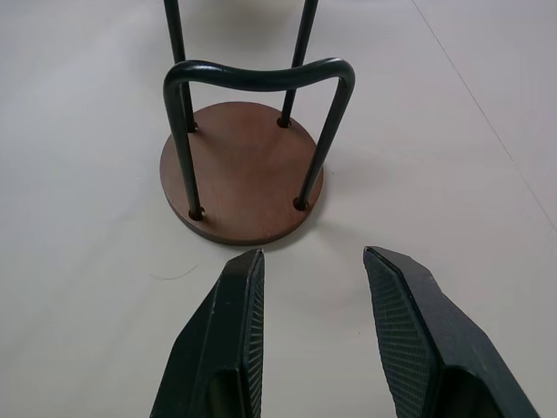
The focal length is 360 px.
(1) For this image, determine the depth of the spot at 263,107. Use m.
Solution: 0.253m
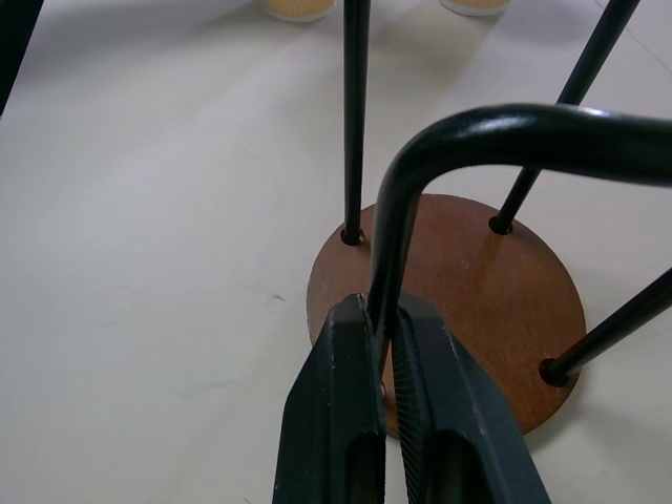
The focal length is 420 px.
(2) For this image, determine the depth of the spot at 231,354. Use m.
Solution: 0.154m
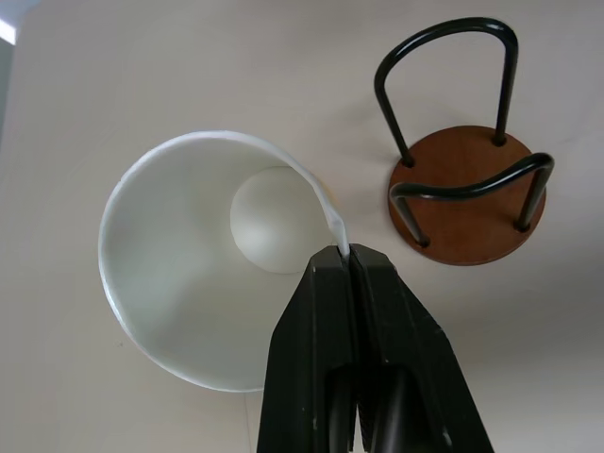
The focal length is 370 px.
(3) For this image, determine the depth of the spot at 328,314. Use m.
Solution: 0.066m
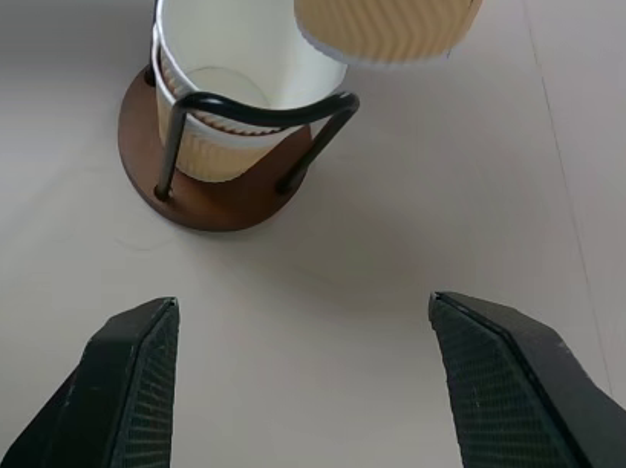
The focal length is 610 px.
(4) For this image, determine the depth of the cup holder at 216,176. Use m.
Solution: 0.294m
